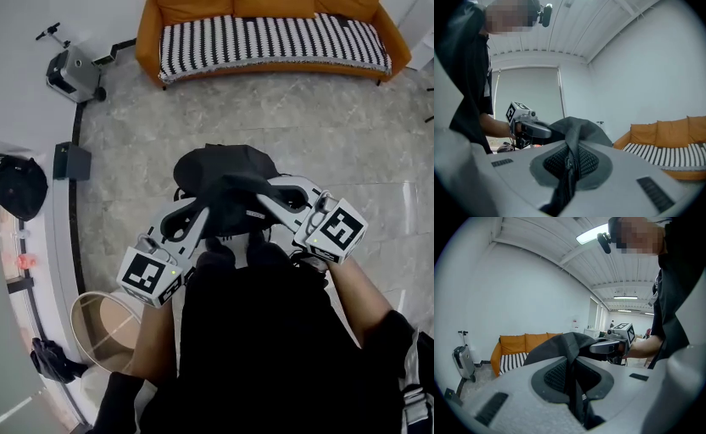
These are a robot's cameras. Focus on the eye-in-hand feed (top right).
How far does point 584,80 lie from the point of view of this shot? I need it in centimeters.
183.0 cm

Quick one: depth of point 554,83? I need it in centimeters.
169.2 cm

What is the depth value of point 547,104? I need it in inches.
61.3 in

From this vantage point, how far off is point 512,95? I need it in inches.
50.6 in

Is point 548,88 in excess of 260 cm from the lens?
no

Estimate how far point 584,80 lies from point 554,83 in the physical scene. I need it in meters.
0.855 m

